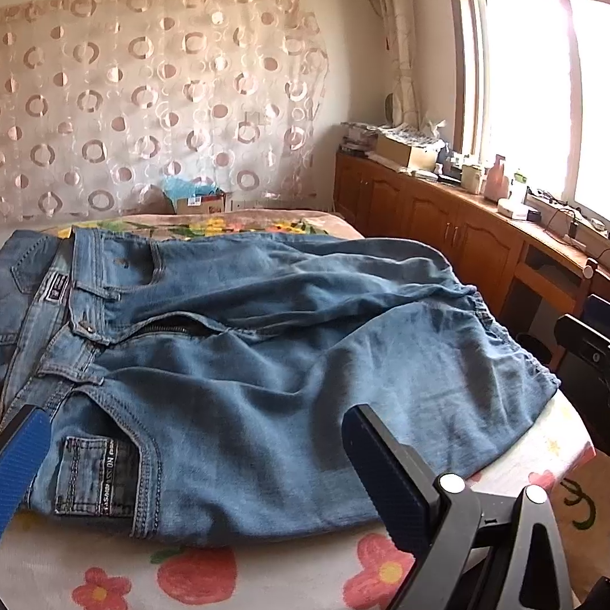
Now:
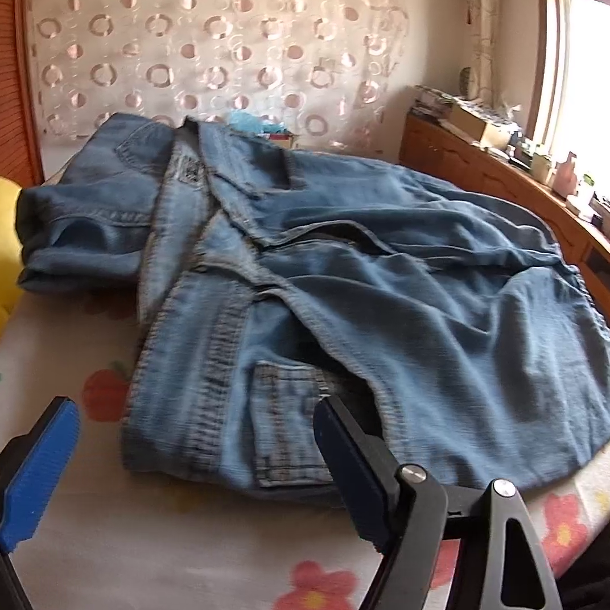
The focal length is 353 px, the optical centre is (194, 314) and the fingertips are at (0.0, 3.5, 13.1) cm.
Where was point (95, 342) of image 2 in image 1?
out of view
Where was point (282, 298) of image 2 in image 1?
[87, 393]
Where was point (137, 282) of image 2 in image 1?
[2, 387]
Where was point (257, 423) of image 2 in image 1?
[60, 476]
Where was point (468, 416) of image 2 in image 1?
[249, 470]
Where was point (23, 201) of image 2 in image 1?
out of view
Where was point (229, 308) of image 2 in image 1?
[49, 402]
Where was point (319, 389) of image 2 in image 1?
[108, 454]
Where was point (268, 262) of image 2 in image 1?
[104, 359]
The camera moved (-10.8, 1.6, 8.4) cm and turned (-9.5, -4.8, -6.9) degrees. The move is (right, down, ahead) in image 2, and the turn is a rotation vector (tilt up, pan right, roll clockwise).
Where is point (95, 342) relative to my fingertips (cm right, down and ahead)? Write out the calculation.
Match in image 1: out of view, so can't triangulate
Depth ~ 20.2 cm
Right of the camera = (x - centre x) * depth / focal length = (95 - 194) * 20.2 / 353 = -5.7 cm
Down from the camera = (y - centre y) * depth / focal length = (342 - 314) * 20.2 / 353 = 1.6 cm
From the fingertips = (right, down, depth) - fingertips = (-5.7, 1.6, 20.2) - (0.0, 3.5, 13.1) = (-5.7, -1.9, 7.1) cm
Between the fingers? no
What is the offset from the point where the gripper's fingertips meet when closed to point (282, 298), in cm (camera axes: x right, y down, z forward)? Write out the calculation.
Match in image 1: (87, 393)
Lens distortion: small
Corrected for the turn = (87, 393) rotated by (9.5, 4.8, 6.9) degrees = (115, 321)
Parallax in x = 115 - 282 = -167 px
Pixels from centre = 115 - 194 = -79 px
Depth = (focal length * move right - pixels from centre * move ahead) / parallax = (353 * (-10.8) - (-79) * 8.4) / (-167) = (-3812.4 - (-663.6)) / (-167) = -3148.8 / (-167) = 18.9 cm
Right of the camera = (x - centre x) * depth / focal length = (282 - 194) * 18.9 / 353 = 4.7 cm
Down from the camera = (y - centre y) * depth / focal length = (298 - 314) * 18.9 / 353 = -0.9 cm
From the fingertips = (right, down, depth) - fingertips = (4.7, -0.9, 18.9) - (0.0, 3.5, 13.1) = (4.7, -4.4, 5.8) cm
Between the fingers? no
